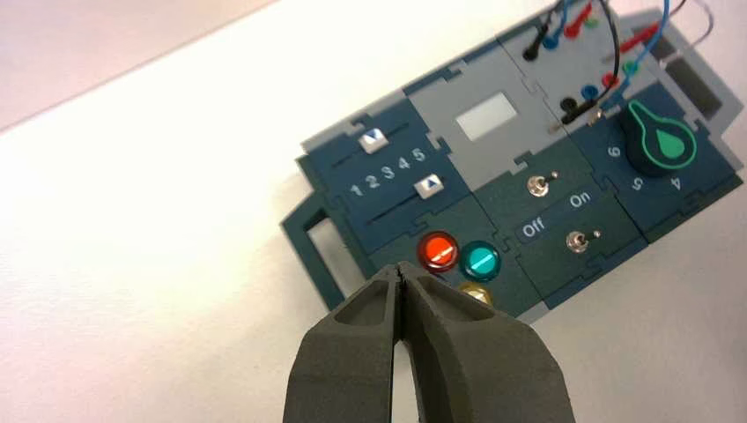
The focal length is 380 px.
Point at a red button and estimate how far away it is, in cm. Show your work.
Pixel: (438, 252)
Endpoints: (417, 252), (459, 252)
Size in pixels = 459 - 417 = 42 px
Physical size ≈ 3.2 cm
Distance = focal length × physical size / size in pixels = 380 × 3.2 / 42 = 29.0 cm
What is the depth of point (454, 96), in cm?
32.9
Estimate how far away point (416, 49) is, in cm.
42.6
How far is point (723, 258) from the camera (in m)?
0.382
